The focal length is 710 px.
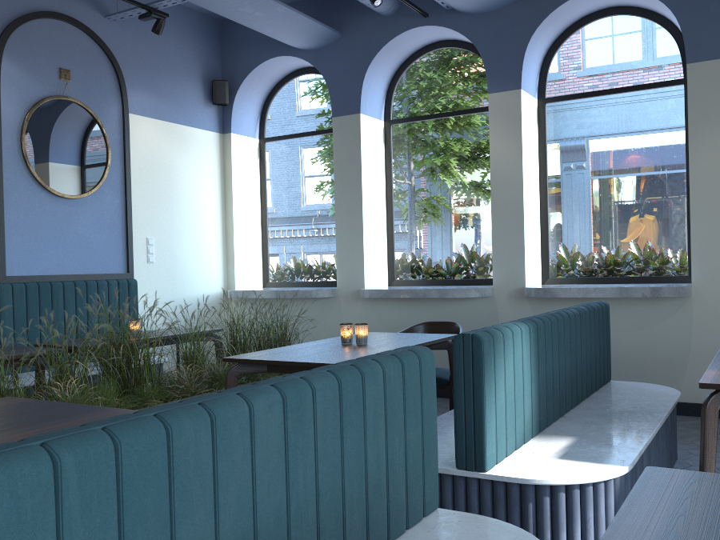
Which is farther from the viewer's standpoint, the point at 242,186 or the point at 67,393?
the point at 242,186

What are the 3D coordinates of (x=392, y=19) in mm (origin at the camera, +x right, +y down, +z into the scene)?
(303, -2336, 6629)

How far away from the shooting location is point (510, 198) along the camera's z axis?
6.07 m

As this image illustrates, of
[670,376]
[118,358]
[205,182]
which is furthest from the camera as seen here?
[205,182]

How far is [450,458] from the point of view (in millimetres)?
2742

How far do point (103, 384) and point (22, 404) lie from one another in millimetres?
1596

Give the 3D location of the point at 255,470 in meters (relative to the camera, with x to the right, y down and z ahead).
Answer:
(-0.21, 0.40, 1.43)

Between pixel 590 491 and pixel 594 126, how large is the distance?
442 centimetres

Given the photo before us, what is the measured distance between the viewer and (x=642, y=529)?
115cm

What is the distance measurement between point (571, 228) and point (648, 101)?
1238 millimetres

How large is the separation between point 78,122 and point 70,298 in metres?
1.50

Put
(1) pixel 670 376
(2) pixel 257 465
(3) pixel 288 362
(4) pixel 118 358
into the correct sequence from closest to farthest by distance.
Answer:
1. (2) pixel 257 465
2. (3) pixel 288 362
3. (4) pixel 118 358
4. (1) pixel 670 376

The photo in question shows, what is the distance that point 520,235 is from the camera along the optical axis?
19.8 feet

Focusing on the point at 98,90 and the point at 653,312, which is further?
the point at 98,90

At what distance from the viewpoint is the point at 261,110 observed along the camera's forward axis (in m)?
8.01

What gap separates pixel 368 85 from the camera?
689 cm

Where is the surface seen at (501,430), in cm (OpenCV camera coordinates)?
(53, 60, 265)

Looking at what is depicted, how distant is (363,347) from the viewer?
3.93 metres

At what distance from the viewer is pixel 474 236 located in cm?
677

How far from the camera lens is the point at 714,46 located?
207 inches

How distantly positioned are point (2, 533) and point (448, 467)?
1872 mm

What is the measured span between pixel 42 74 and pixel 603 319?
187 inches

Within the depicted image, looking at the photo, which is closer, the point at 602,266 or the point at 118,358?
the point at 118,358
